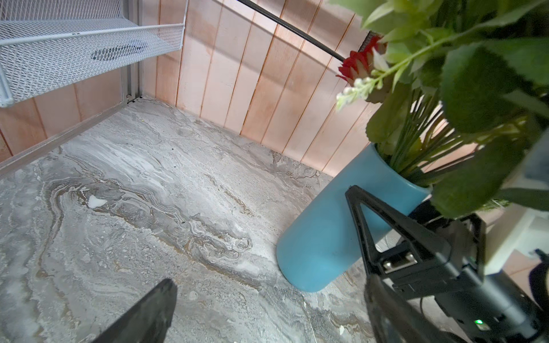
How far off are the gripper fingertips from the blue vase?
~170 mm
